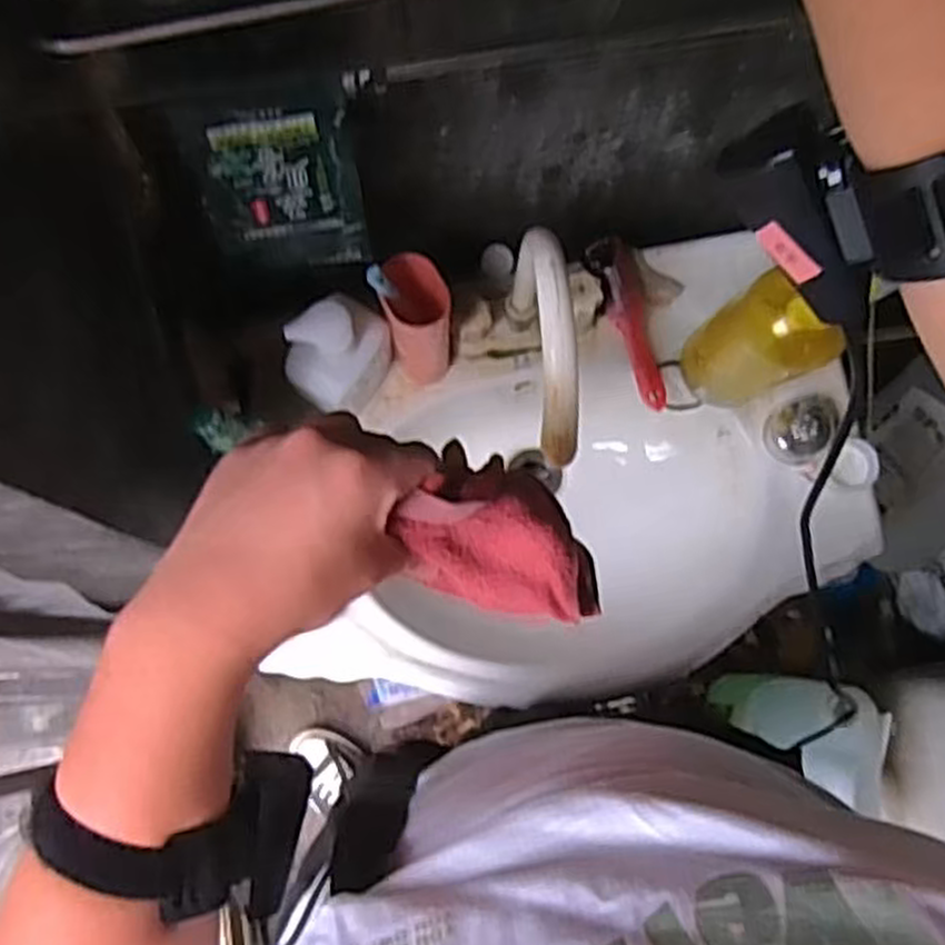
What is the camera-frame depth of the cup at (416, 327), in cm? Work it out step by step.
Opposite edges: (415, 252), (415, 385)
True size parallel to the image plane ≈ 11.4 cm
Size in the image = 385 - 252 = 133 px
Focal length ≈ 880 px
Depth = focal length · true size / size in the image = 880 · 11.4 / 133 = 75.4 cm
